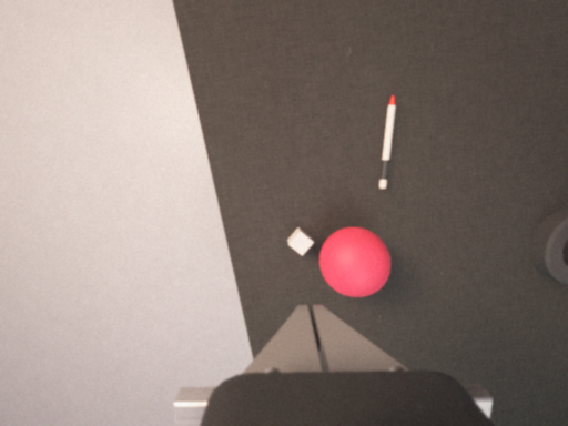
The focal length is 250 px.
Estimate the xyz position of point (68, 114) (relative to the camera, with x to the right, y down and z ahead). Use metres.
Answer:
(-0.805, -0.366, 0.946)

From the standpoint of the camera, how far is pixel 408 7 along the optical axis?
0.825ft

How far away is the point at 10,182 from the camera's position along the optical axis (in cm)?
98.1

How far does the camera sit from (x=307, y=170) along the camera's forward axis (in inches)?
10.90

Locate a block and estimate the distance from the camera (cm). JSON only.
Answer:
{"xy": [300, 241], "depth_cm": 27.1}

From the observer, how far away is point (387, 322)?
31.5cm

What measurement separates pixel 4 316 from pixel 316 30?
1.603 meters

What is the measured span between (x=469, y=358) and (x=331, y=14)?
0.439 m

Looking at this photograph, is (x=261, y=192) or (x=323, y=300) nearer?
(x=261, y=192)

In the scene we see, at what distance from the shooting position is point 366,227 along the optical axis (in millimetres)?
292

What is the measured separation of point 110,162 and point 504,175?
116.6 centimetres

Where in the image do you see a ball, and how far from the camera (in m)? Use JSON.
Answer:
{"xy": [355, 262], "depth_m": 0.227}

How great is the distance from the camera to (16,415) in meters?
1.170

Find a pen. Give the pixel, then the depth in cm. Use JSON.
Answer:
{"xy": [387, 143], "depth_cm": 26.8}

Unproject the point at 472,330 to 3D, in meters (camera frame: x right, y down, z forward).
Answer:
(0.239, 0.149, 0.322)

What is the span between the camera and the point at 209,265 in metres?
1.076

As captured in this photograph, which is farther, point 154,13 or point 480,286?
point 154,13

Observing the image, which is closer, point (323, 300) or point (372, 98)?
point (372, 98)

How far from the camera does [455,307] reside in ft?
1.034

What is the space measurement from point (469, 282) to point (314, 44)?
325 millimetres
